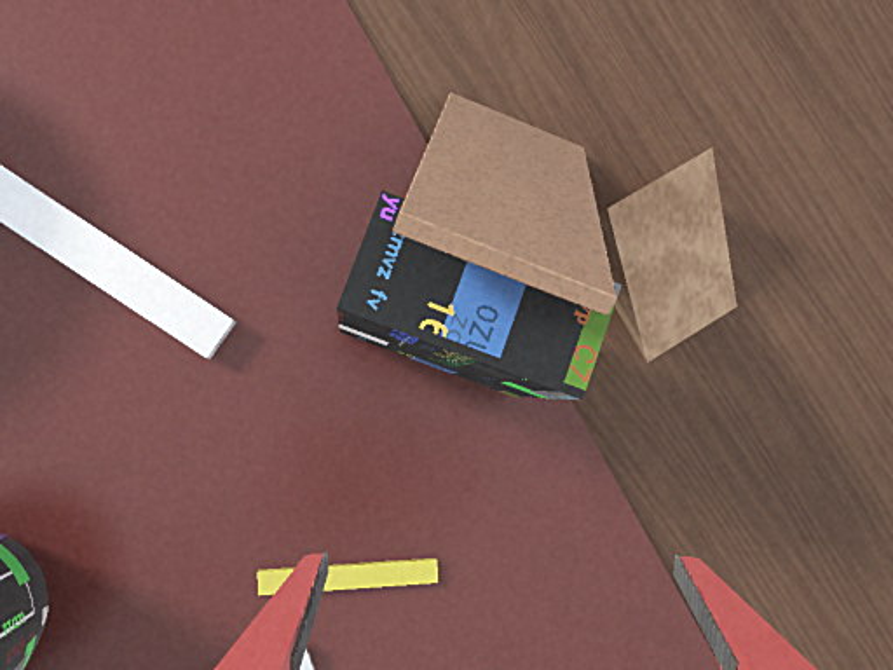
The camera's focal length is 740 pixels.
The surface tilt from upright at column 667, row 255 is 55 deg.
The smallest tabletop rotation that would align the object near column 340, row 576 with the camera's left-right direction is 2 deg.
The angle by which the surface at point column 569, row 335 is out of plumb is 90 deg.
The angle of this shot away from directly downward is 9 deg.
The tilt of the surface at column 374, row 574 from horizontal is 1 deg.
